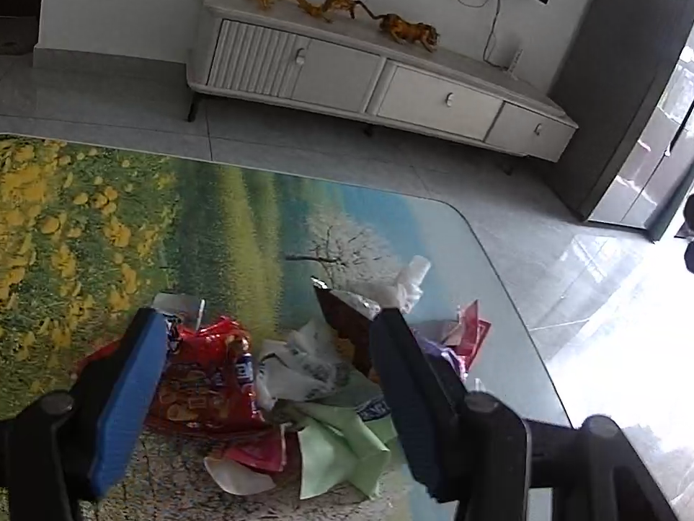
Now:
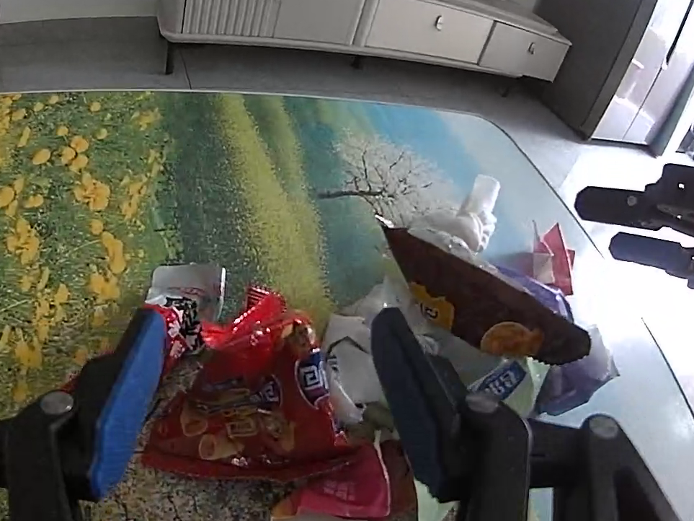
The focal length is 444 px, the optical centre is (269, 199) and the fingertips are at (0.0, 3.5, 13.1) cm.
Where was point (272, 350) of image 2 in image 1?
[220, 350]
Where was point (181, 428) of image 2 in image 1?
[158, 397]
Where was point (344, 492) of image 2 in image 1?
[255, 452]
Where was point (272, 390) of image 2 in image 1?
[219, 378]
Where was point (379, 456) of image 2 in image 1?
[281, 433]
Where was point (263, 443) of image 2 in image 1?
[209, 413]
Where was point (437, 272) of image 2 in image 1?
[346, 322]
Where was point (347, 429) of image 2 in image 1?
[262, 410]
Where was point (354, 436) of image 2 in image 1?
[268, 417]
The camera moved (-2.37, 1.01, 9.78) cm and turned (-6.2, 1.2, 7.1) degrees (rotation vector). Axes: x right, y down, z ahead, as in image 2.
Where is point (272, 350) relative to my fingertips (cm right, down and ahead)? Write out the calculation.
Match in image 1: (220, 350)
Lens distortion: too large to triangulate
Depth by eye ≈ 13.7 cm
Right of the camera ≈ 0.1 cm
Down from the camera ≈ 4.9 cm
From the fingertips = (right, down, depth) − fingertips = (0.1, 4.9, 13.7) − (0.0, 3.5, 13.1) = (0.1, 1.4, 0.6) cm
Would the fingertips close on that exact spot? maybe
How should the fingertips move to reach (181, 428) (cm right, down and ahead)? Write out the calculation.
Match in image 1: (158, 397)
Lens distortion: large, but it mostly cancels out here
With the camera's turn undone = (158, 397) rotated by (6.2, -1.2, -7.1) degrees = (175, 355)
Disparity in y = 355 − 428 = -73 px
Pixels from centre = 355 − 199 = 156 px
Depth = (focal length × move down − pixels from centre × move ahead) / disparity = (444 × 1.01 − 156 × 9.78) / (-73) = (448.44 − 1525.68) / (-73) = -1077.24 / (-73) = 14.8 cm
Right of the camera ≈ -3.3 cm
Down from the camera ≈ 8.6 cm
From the fingertips = (right, down, depth) − fingertips = (-3.3, 8.6, 14.8) − (0.0, 3.5, 13.1) = (-3.3, 5.1, 1.7) cm
Would the fingertips close on that exact spot? no
